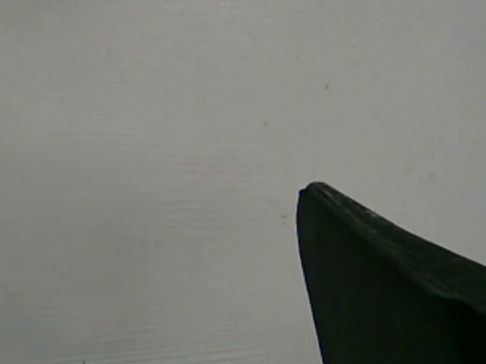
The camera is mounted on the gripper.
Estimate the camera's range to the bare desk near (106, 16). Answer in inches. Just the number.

10.9

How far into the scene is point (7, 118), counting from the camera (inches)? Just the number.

10.7

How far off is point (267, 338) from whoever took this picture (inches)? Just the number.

14.6

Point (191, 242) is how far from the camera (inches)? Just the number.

13.0

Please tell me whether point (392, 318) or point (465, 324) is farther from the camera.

point (392, 318)

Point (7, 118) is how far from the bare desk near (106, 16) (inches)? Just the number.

2.6

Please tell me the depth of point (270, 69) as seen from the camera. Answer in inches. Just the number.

12.7

